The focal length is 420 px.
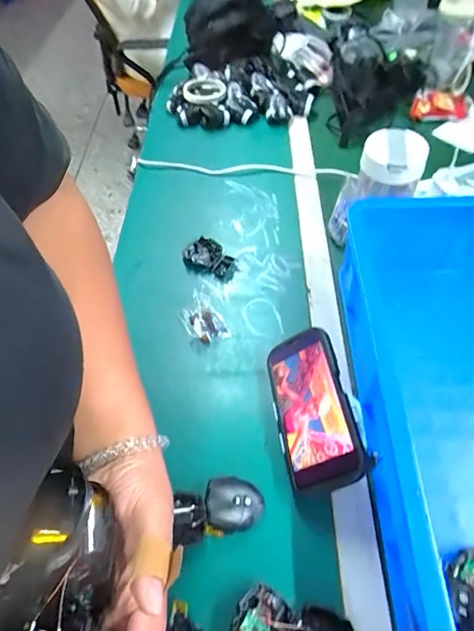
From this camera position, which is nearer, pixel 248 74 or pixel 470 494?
pixel 470 494

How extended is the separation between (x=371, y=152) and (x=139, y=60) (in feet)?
4.192

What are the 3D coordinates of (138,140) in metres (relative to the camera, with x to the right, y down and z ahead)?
(-0.503, -0.892, 2.125)

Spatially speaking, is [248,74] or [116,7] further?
[116,7]

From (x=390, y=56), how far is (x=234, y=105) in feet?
1.179

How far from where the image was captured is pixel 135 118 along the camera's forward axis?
70.08 inches

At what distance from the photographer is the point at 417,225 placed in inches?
21.57

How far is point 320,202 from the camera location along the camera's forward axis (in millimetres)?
767

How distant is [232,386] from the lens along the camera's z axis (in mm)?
517

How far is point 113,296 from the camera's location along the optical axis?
0.299m

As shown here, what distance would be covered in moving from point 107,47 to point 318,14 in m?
0.857

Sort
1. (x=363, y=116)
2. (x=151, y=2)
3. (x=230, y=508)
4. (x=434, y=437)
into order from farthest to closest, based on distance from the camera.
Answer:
(x=151, y=2)
(x=363, y=116)
(x=434, y=437)
(x=230, y=508)

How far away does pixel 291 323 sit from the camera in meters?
0.576

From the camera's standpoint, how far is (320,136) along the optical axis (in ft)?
2.946

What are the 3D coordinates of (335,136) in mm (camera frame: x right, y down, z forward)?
(203, -370, 858)

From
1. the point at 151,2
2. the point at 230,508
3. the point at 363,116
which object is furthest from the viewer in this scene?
the point at 151,2

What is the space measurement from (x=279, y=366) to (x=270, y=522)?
169 mm

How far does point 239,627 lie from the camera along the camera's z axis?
0.356 m

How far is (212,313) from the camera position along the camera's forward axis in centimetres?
58.0

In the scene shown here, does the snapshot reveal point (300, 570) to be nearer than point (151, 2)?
Yes

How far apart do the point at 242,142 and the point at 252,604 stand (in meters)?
0.793

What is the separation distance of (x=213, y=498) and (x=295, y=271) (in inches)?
13.47

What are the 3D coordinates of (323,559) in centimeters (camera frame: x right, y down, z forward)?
(8.8, 24.7, 42.2)
